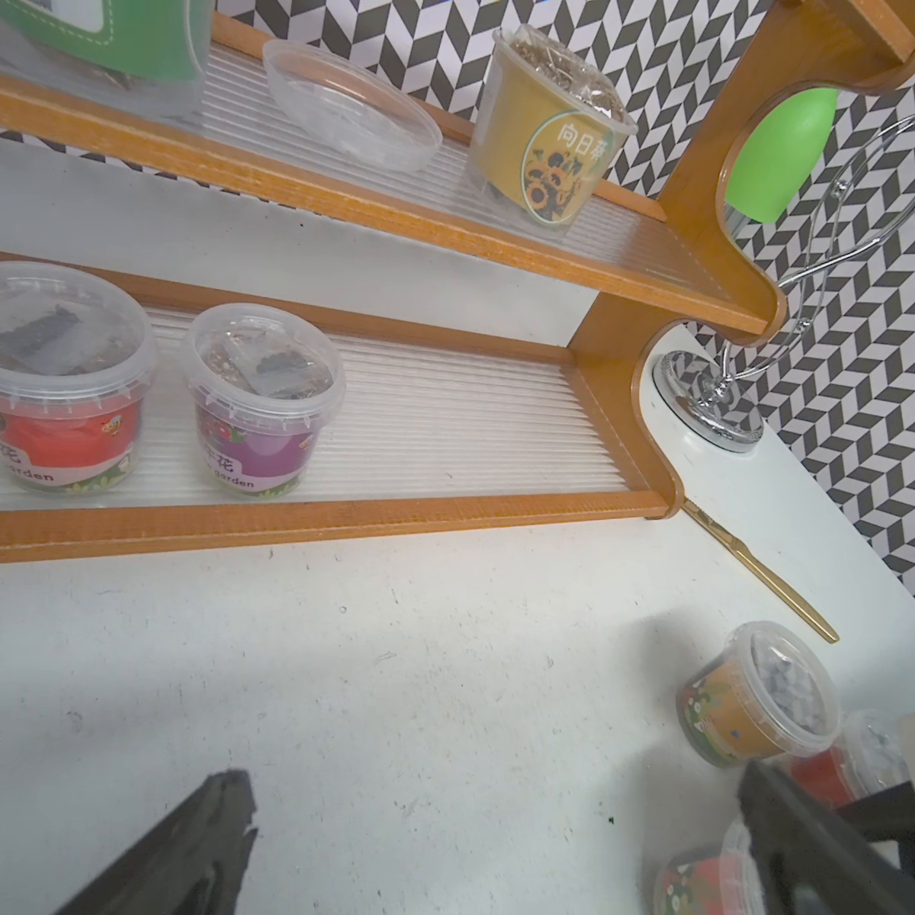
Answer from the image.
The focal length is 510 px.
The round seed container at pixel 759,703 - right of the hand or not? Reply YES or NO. YES
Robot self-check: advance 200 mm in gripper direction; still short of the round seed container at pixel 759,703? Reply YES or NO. NO
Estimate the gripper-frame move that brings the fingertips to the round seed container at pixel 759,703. 153 mm to the right, then 130 mm down, then 135 mm forward
